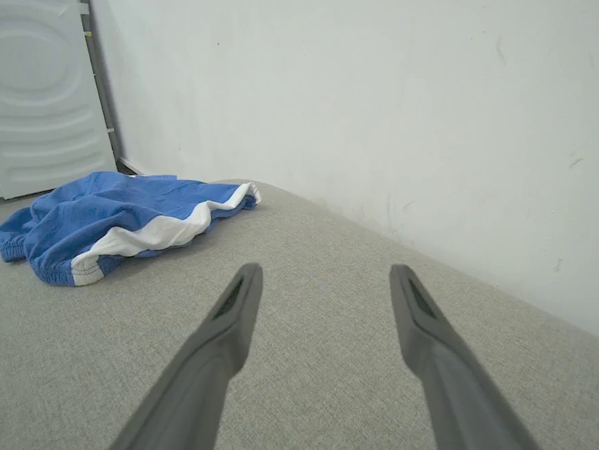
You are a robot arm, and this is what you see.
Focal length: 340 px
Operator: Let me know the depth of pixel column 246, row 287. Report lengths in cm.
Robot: 9.7 cm.
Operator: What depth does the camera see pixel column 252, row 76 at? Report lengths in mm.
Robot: 741 mm.
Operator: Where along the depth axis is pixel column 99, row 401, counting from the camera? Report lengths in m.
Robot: 0.216 m.
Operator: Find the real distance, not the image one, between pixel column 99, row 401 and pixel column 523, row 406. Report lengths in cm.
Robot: 27.3 cm.
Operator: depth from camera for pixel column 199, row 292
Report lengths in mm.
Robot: 304 mm.
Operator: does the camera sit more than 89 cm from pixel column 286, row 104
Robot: No.
